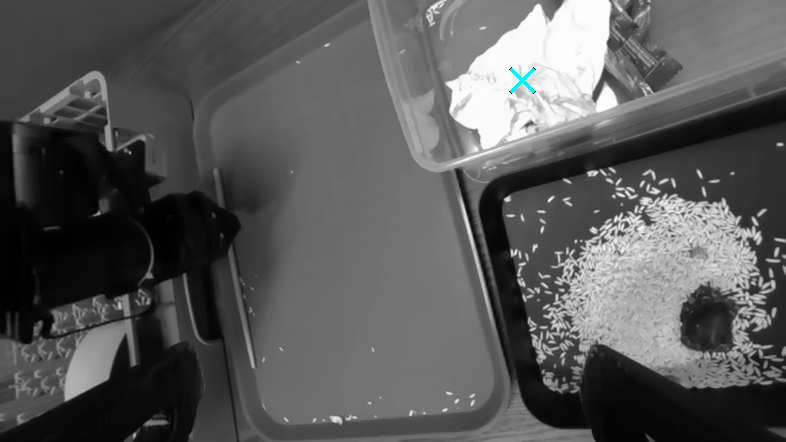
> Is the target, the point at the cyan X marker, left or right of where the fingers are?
right
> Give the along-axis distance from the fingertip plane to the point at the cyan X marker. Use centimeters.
23.4 cm
